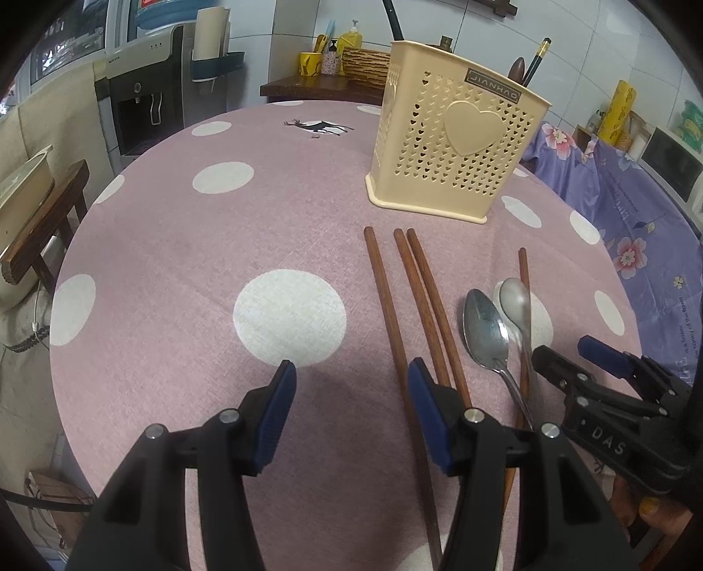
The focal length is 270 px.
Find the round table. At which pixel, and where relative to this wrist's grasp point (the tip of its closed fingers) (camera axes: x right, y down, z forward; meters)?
(175, 246), offset (-0.141, -0.074, 0.048)

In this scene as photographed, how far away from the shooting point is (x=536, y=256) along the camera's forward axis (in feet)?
0.823

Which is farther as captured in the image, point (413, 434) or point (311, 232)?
point (311, 232)

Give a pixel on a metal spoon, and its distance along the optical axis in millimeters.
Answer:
[483,329], 162 millimeters

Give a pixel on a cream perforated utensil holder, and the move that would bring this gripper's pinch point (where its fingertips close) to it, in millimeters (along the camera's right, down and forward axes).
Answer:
(452, 175), offset (92, -145, 88)

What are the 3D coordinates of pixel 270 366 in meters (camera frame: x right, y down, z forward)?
(-0.045, 0.039, 0.140)

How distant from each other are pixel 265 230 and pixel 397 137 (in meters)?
0.131

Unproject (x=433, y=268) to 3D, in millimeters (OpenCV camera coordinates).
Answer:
(64, -22, 206)

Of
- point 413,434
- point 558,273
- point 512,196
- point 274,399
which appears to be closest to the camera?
point 274,399

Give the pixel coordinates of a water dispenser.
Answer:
(145, 96)

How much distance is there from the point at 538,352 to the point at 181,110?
0.908 meters

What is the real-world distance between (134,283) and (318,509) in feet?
0.627

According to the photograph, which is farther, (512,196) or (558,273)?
(512,196)

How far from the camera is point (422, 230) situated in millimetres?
234

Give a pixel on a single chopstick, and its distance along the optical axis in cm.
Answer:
(523, 272), 22.5 cm

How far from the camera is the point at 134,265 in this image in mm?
162

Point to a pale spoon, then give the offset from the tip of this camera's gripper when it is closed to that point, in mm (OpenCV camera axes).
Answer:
[516, 298], offset (127, -32, 51)

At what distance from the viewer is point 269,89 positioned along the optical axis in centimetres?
61.5

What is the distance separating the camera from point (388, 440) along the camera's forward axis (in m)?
0.125

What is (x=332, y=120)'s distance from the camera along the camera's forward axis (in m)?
0.398

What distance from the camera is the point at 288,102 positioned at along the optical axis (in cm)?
45.7

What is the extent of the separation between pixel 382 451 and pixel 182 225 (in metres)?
0.227

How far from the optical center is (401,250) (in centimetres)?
20.8
